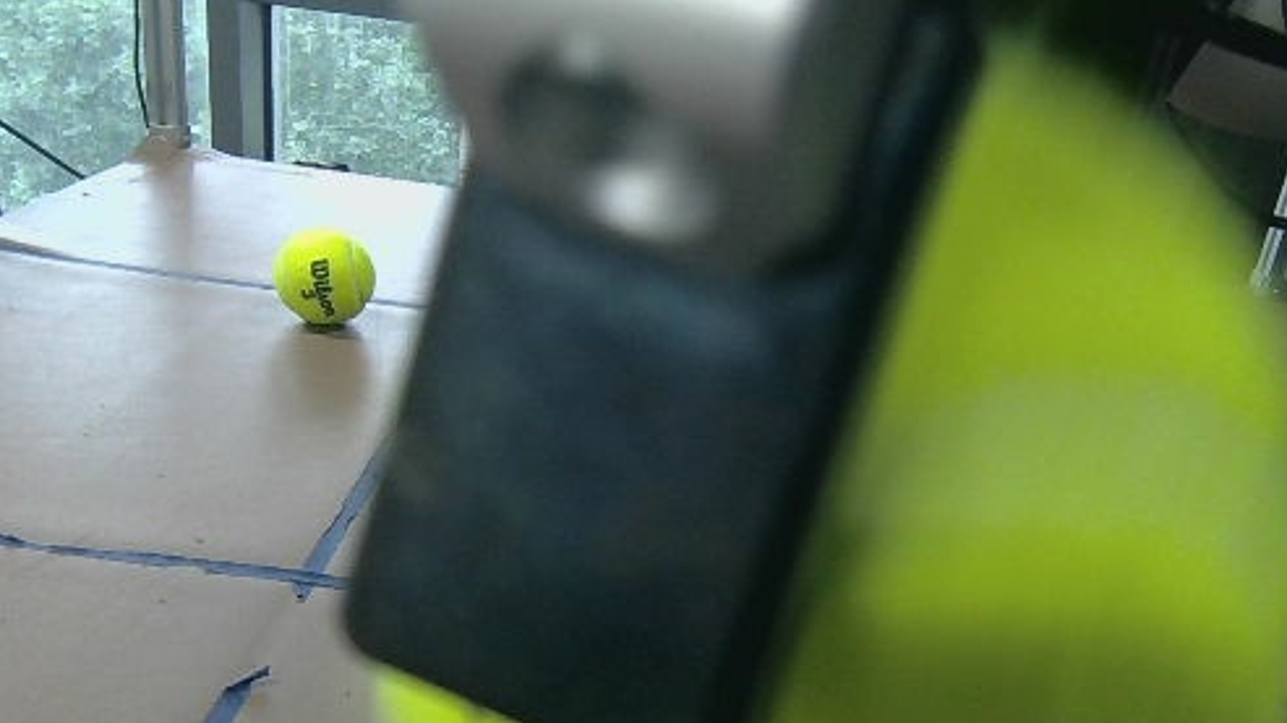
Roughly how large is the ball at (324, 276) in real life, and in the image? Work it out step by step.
True size ≈ 6.7 cm
Edges: (287, 239), (359, 311)
Size in pixels = √((359 - 287)² + (311 - 239)²) = 102 px
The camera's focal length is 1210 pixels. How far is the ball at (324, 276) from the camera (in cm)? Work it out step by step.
Distance from the camera = focal length · true size / size in pixels = 1210 · 6.7 / 102 = 79.5 cm
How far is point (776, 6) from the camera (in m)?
0.068
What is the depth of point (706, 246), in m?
0.079
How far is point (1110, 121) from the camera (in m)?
0.106
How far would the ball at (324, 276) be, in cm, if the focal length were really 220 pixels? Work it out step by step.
Distance from the camera = focal length · true size / size in pixels = 220 · 6.7 / 102 = 14.5 cm
